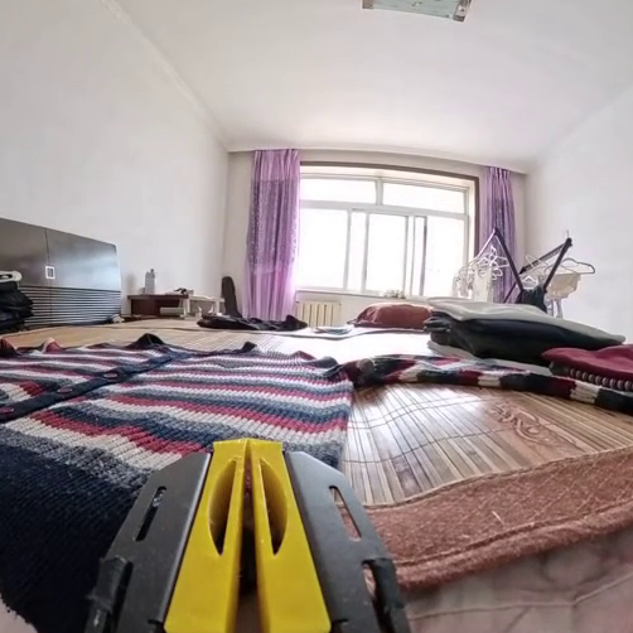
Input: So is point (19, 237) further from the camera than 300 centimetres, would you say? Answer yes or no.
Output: no
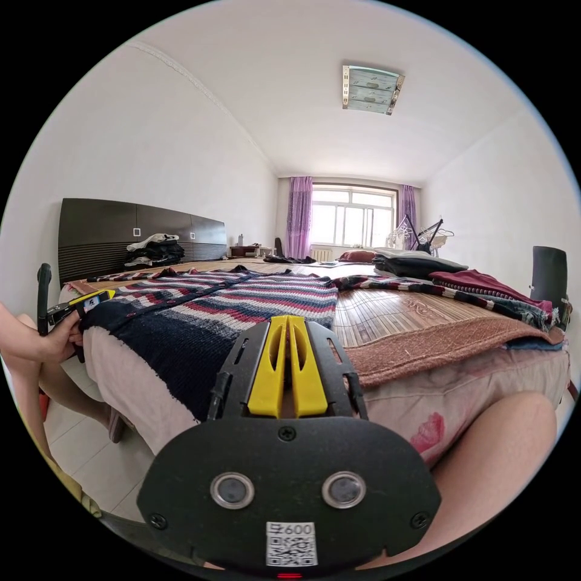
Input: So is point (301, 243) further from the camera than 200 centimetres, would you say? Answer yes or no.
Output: yes
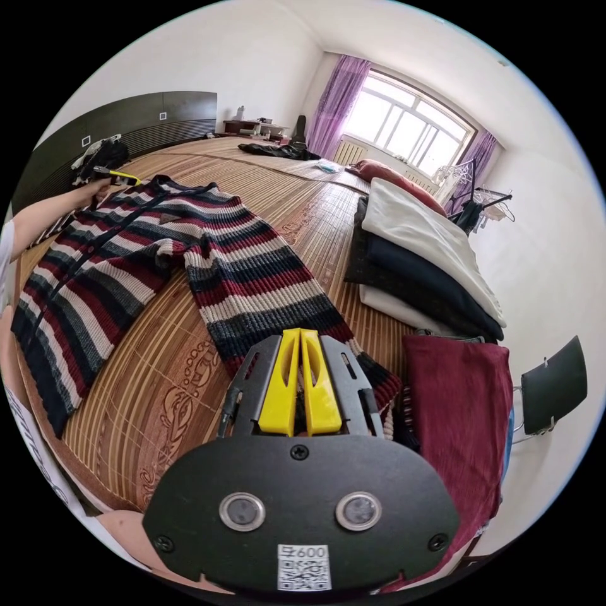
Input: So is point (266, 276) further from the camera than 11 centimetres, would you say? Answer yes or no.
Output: yes
